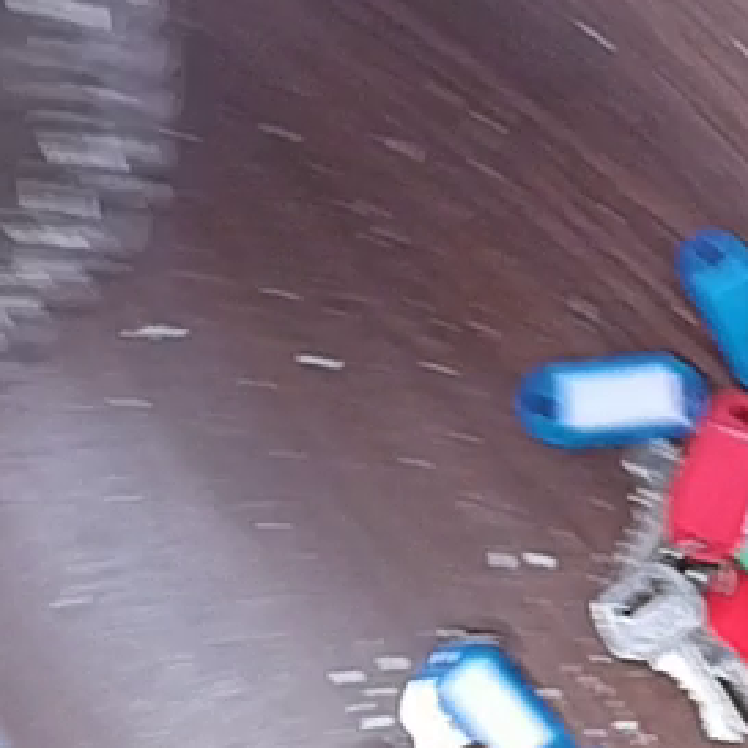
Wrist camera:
### Left or right: in which direction does the blue-tagged key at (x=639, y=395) need to move to be horizontally centred, with the camera kept still?
A) right
B) left
B)

### Please say whether the blue-tagged key is too wide for gripper fingers that open to 34 mm.
A) Yes
B) No
B)

